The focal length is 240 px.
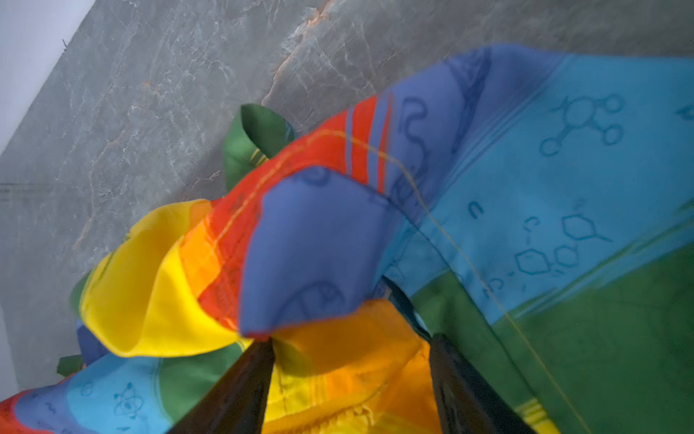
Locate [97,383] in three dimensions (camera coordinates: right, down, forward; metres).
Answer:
(-0.130, 0.083, 0.125)

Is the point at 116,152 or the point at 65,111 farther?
the point at 65,111

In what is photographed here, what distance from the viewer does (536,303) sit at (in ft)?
0.279

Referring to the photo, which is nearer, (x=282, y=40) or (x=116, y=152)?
(x=282, y=40)

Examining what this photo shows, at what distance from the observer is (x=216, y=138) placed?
0.582 ft

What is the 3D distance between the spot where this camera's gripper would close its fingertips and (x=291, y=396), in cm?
3.0

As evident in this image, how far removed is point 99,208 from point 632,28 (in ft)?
1.364

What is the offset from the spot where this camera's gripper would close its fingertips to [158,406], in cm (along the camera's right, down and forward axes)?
(-9.3, 4.0, 2.5)

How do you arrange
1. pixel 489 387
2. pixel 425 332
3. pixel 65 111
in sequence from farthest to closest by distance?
pixel 65 111
pixel 425 332
pixel 489 387

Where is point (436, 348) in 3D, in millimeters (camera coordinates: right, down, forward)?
(29, 43, 81)

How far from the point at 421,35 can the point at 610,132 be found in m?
0.082

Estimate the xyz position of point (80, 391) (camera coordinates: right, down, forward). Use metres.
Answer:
(-0.140, 0.089, 0.126)

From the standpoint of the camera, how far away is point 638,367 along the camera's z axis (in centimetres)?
7.3

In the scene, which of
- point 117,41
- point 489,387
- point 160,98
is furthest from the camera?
point 117,41

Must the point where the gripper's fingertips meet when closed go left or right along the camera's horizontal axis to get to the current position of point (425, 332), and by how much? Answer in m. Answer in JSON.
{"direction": "right", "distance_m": 0.032}

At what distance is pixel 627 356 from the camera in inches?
2.92

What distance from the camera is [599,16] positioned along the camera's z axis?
0.292 feet

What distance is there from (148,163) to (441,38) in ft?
0.816

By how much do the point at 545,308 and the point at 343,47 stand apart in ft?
0.467

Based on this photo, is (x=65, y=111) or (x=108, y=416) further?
(x=65, y=111)

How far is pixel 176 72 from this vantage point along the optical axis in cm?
19.1

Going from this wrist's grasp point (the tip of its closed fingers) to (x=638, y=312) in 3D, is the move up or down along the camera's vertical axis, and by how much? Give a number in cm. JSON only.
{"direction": "up", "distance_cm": 2.1}

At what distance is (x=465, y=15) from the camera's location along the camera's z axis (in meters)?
0.106

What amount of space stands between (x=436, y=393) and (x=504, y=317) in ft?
0.122

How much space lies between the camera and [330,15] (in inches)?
5.22

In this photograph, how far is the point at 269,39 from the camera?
15.1 centimetres
